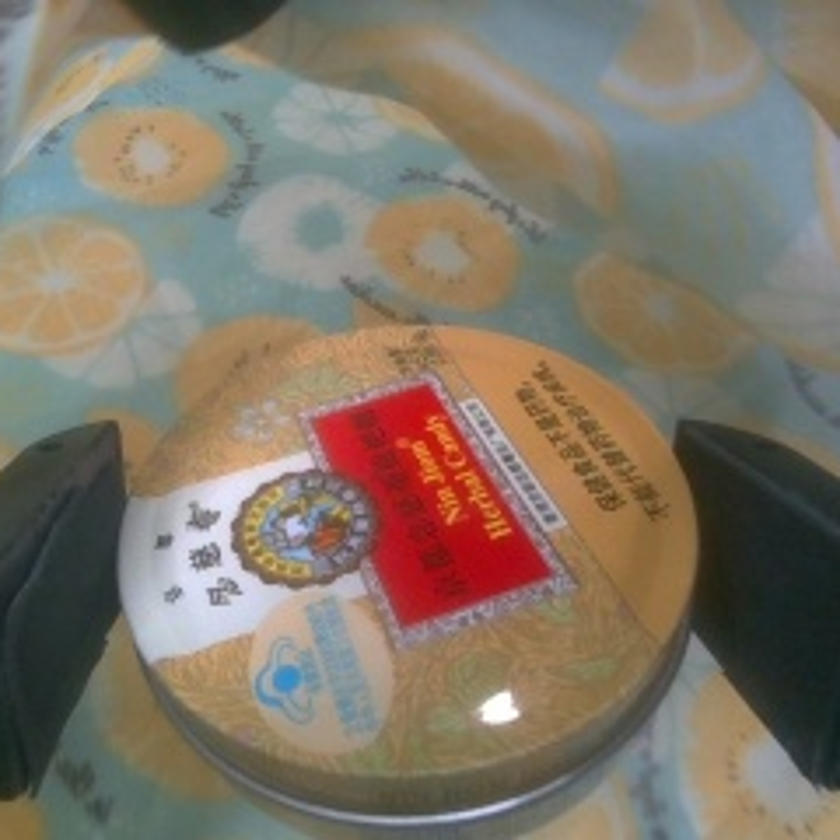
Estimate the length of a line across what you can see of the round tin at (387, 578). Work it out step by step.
True span ~ 5.8 cm
Endpoints: (120, 571), (690, 587)
Apparent span = sqrt((690 - 120)**2 + (587 - 571)**2) = 570 px
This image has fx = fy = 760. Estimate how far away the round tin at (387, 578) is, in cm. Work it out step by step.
Distance from the camera = focal length * true span / apparent span = 760 * 5.8 / 570 = 7.7 cm
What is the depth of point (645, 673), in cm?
6.8
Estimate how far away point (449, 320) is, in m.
0.214
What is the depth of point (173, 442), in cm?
9.4
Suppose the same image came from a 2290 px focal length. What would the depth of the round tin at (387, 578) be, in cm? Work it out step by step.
Distance from the camera = focal length * true span / apparent span = 2290 * 5.8 / 570 = 23.3 cm
